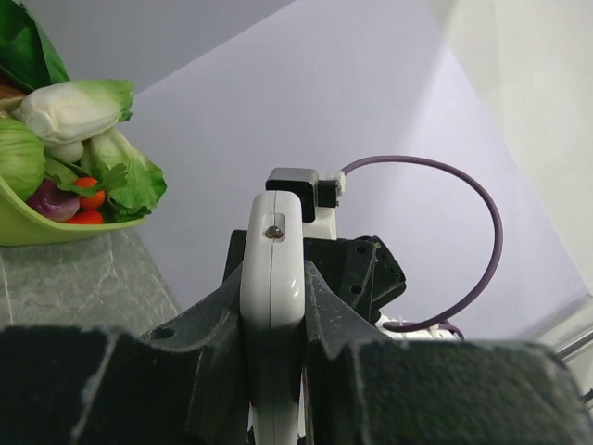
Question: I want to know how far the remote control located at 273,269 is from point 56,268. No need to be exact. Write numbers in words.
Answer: five hundred twelve millimetres

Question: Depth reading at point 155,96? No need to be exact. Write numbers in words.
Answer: eight hundred seventy millimetres

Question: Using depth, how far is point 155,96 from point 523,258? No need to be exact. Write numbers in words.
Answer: nine hundred eighty-four millimetres

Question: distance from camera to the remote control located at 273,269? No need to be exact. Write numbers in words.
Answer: ninety-four millimetres

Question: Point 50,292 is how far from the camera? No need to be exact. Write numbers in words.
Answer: four hundred fifty-two millimetres

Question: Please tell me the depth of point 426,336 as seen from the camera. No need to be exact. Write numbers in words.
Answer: four hundred ninety-one millimetres

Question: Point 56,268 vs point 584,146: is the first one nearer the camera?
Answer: yes

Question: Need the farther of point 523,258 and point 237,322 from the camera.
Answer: point 523,258

